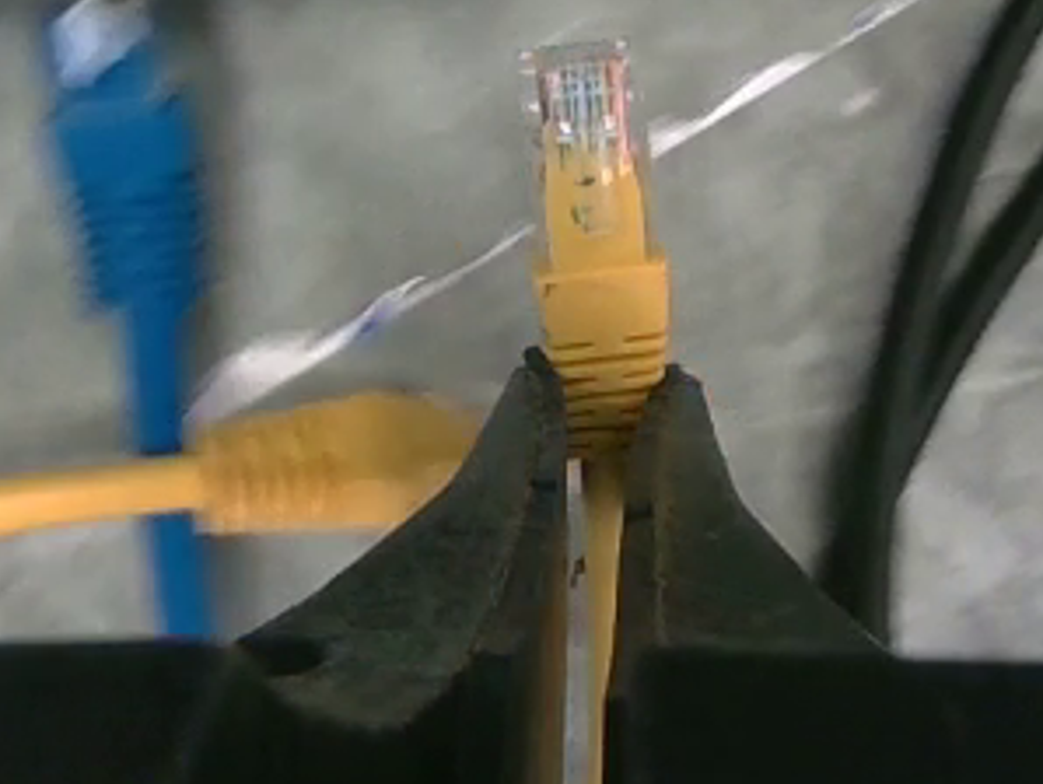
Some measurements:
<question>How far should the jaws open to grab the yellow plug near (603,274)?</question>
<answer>A grasp on the yellow plug near (603,274) requires a jaw opening of about 1.1 cm.</answer>
